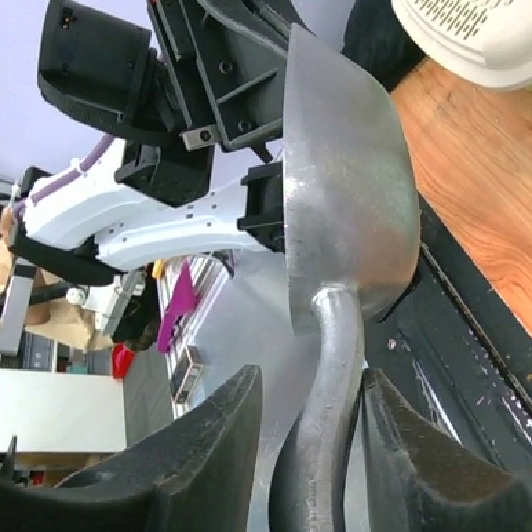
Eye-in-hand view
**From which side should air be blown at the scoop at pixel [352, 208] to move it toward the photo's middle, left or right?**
right

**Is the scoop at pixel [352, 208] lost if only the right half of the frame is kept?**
no

